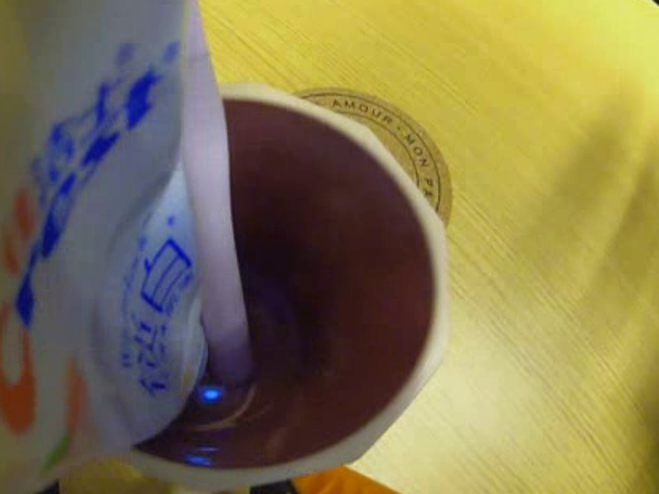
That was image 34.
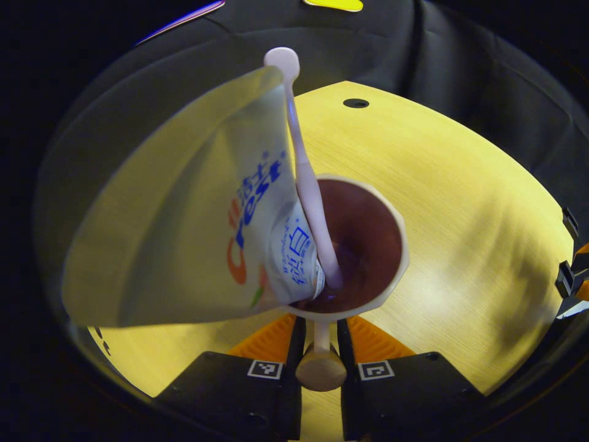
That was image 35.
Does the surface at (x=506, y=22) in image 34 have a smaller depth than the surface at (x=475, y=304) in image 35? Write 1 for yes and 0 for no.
0
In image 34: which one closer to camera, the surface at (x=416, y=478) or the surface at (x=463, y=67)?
The surface at (x=416, y=478).
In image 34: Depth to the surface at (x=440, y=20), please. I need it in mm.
~268 mm.
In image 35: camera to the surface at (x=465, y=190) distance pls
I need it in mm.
~193 mm.
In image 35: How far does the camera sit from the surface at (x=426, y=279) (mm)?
~159 mm.
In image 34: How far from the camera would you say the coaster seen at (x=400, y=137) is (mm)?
~226 mm.
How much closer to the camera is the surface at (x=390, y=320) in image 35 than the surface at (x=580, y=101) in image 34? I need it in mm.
129 mm.
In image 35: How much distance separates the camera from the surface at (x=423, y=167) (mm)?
~222 mm.
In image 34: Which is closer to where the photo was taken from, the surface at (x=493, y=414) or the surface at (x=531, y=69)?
The surface at (x=493, y=414).
